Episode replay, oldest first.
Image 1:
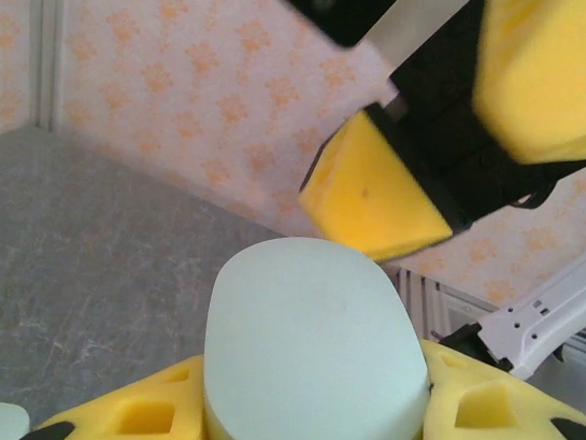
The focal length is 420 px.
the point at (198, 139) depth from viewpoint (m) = 0.77
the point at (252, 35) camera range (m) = 0.66
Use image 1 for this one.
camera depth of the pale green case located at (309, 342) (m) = 0.07
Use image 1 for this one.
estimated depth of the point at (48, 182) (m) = 0.66
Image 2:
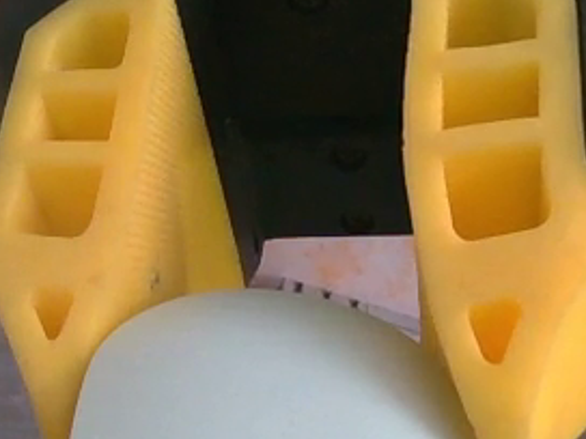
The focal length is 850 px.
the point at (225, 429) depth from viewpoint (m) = 0.08
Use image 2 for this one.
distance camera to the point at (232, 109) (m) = 0.15
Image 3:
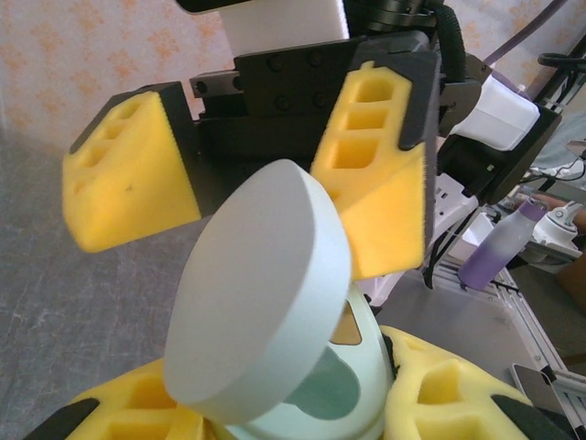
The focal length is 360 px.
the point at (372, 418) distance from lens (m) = 0.07
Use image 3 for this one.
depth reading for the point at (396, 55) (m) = 0.11
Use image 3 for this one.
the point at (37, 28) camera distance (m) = 0.66
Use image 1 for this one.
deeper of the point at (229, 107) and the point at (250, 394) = point at (229, 107)
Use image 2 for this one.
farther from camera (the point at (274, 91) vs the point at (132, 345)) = point at (274, 91)
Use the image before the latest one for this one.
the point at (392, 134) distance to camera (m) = 0.15
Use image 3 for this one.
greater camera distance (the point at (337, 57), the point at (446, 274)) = point at (446, 274)
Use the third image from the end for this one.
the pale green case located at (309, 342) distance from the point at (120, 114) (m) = 0.80
